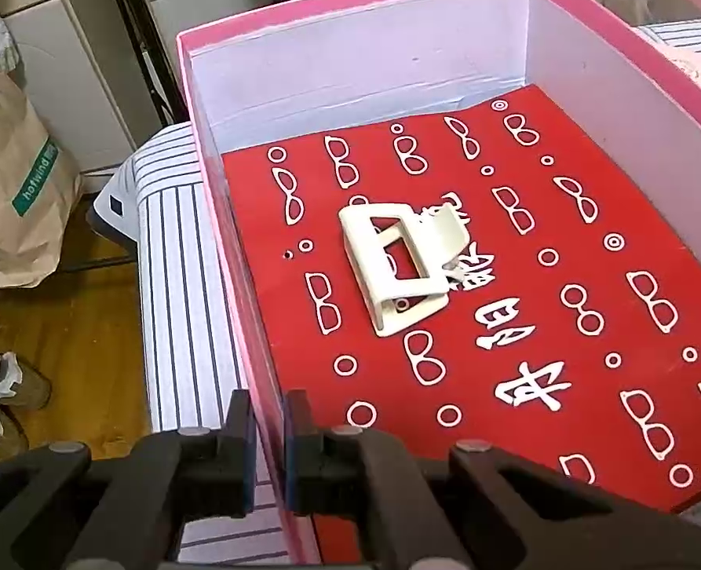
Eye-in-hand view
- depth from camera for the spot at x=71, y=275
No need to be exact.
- Close to 49 inches.
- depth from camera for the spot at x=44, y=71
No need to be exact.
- Close to 42 inches.
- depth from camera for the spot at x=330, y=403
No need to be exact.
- Close to 10 inches.
